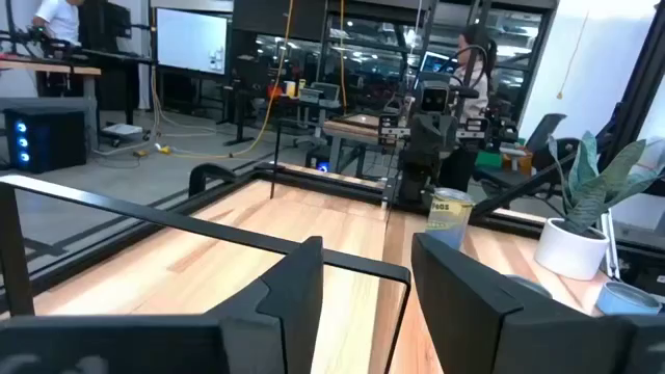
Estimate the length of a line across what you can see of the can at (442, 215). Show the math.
Real size ~ 6.2 cm
Edge pixels: (429, 212), (466, 222)
Size in pixels = sqrt((466 - 429)**2 + (222 - 212)**2) = 38 px
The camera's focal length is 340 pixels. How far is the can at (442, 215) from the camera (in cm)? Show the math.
Distance = focal length * real size / size in pixels = 340 * 6.2 / 38 = 55.5 cm
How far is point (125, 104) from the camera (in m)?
4.16
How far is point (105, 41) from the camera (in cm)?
354.4
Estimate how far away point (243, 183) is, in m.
0.74
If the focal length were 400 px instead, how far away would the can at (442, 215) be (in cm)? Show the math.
Distance = focal length * real size / size in pixels = 400 * 6.2 / 38 = 65.3 cm
